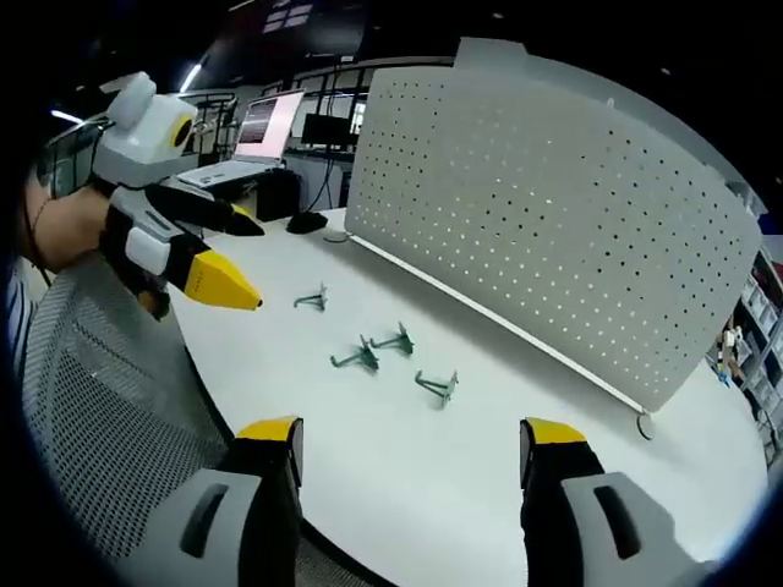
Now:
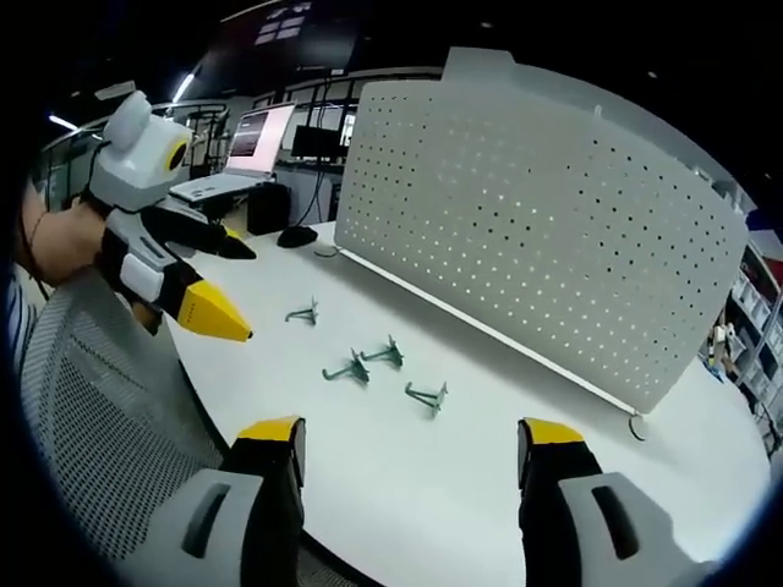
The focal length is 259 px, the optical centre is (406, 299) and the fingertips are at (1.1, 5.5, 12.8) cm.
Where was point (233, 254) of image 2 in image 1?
[240, 232]
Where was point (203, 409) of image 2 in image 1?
[208, 396]
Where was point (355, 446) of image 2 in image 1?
[362, 436]
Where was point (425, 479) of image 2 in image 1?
[432, 471]
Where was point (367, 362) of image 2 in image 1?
[377, 349]
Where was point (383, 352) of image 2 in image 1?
[393, 340]
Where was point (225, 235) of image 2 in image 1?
[232, 211]
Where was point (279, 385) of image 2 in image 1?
[286, 372]
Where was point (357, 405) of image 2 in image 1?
[365, 393]
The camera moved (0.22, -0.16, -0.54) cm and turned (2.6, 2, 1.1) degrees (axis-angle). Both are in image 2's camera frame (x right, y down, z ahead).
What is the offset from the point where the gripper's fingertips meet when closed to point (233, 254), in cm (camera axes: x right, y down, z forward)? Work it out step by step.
Same point in image 1: (240, 232)
Lens distortion: too large to triangulate
Depth by eye ≈ 21.9 cm
Right of the camera ≈ -17.7 cm
Down from the camera ≈ -4.6 cm
From the fingertips = (right, down, depth) - fingertips = (-17.7, -4.6, 21.9) - (1.1, 5.5, 12.8) = (-18.8, -10.1, 9.1) cm
Between the fingers? no
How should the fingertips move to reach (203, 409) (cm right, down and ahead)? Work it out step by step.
Same point in image 1: (208, 396)
Lens distortion: too large to triangulate
Depth by eye ≈ 18.2 cm
Right of the camera ≈ -20.2 cm
Down from the camera ≈ 10.9 cm
From the fingertips = (right, down, depth) - fingertips = (-20.2, 10.9, 18.2) - (1.1, 5.5, 12.8) = (-21.3, 5.4, 5.4) cm
Between the fingers? no
